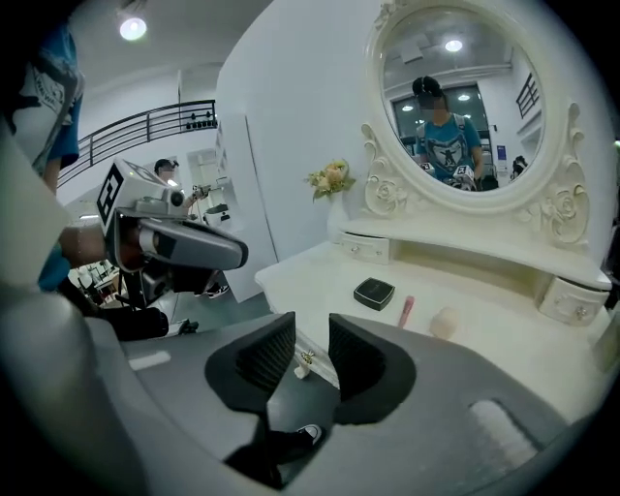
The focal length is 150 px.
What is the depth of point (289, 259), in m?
0.54
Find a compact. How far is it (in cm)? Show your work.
Location: (373, 292)
Endpoints: (358, 285), (390, 301)
Size in pixels = sqrt((390 - 358)**2 + (301 - 285)**2) = 36 px
Physical size ~ 6.9 cm
Distance = focal length * physical size / size in pixels = 150 * 6.9 / 36 = 28.8 cm
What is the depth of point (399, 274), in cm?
32.9
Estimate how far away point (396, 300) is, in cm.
25.6
